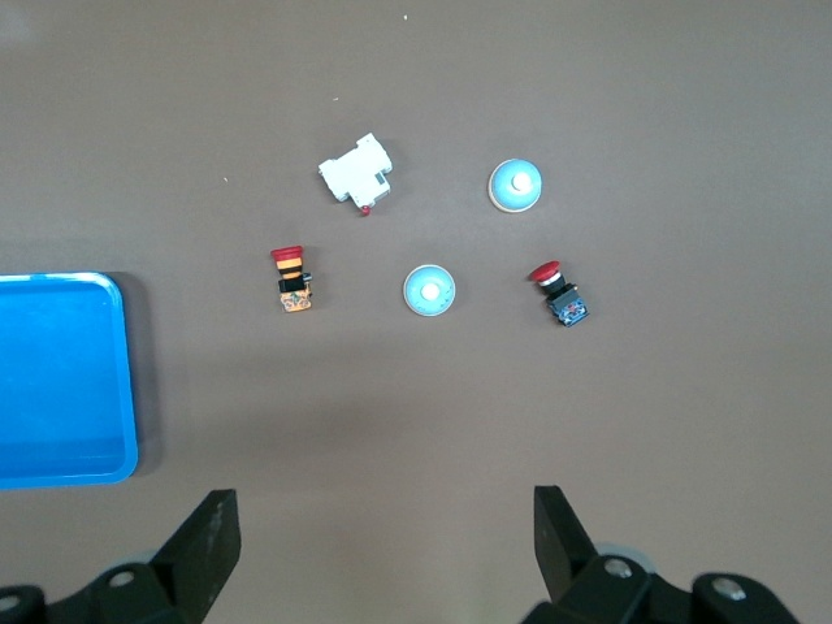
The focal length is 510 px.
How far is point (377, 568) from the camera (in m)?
0.67
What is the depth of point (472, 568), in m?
0.67
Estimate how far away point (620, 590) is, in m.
0.10
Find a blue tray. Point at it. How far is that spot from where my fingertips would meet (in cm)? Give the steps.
Where the fingertips would meet: pixel (385, 497), depth ≈ 16.4 cm
Blue tray: pixel (68, 423), depth ≈ 63.8 cm
Forward = object depth − fingertip depth = 63.8 − 16.4 = 47.4 cm
Right of the fingertips ≈ -43.8 cm
Down from the fingertips ≈ 8.0 cm
Total distance = √(forward² + right² + down²) = √(47.4² + (-43.8)² + 8.0²) = 65.0 cm
